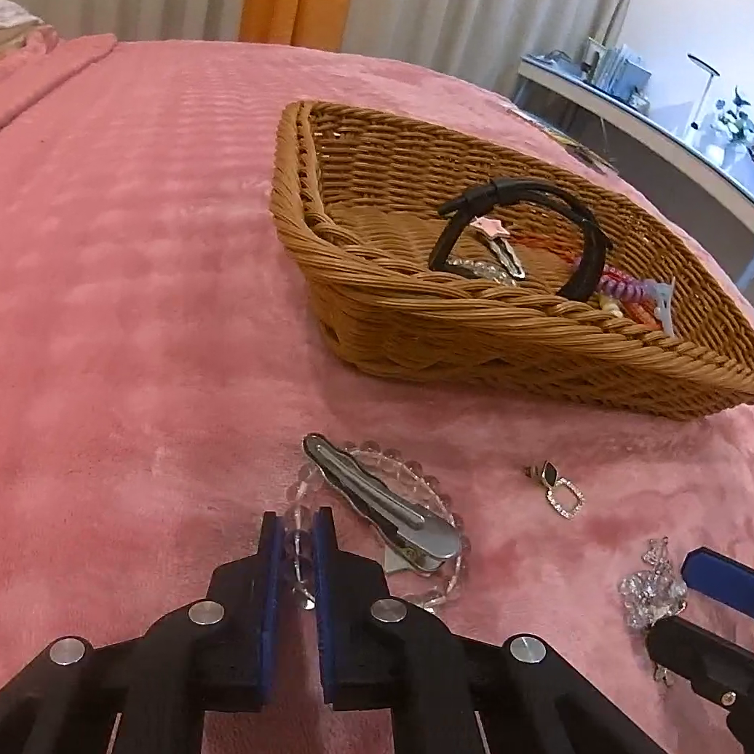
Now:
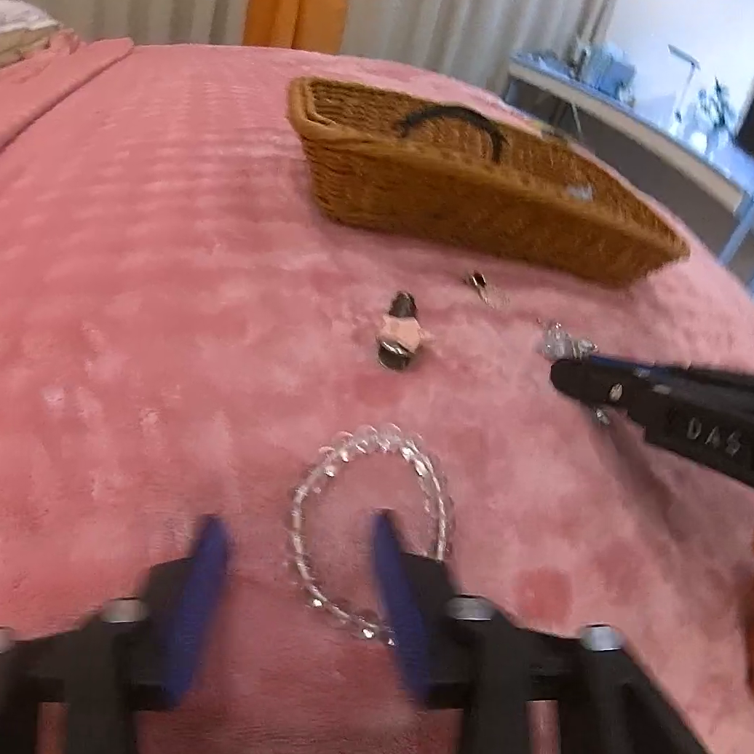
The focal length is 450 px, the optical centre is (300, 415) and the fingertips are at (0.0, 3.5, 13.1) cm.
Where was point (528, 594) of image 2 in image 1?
out of view
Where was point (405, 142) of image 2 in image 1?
[471, 291]
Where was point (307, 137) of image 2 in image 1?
[309, 264]
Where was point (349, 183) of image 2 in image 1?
[377, 332]
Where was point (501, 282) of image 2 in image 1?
[573, 464]
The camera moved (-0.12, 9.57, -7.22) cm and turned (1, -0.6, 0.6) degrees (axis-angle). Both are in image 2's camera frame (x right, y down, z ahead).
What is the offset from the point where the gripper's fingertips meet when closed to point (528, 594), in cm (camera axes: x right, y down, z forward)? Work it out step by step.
Same point in image 1: out of view, so can't triangulate
Estimated depth ≈ 11.4 cm
Right of the camera ≈ 6.8 cm
Down from the camera ≈ 5.4 cm
Offset = (right, down, depth) - fingertips = (6.8, 5.4, 11.4) - (0.0, 3.5, 13.1) = (6.8, 1.9, -1.7) cm
Is that point where the fingertips would close? no
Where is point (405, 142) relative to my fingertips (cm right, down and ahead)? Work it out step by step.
Same point in image 1: (471, 291)
Lens distortion: too large to triangulate
Estimated depth ≈ 17.7 cm
Right of the camera ≈ 4.9 cm
Down from the camera ≈ -12.7 cm
Offset = (right, down, depth) - fingertips = (4.9, -12.7, 17.7) - (0.0, 3.5, 13.1) = (4.9, -16.2, 4.6) cm
Is that point where the fingertips would close? no
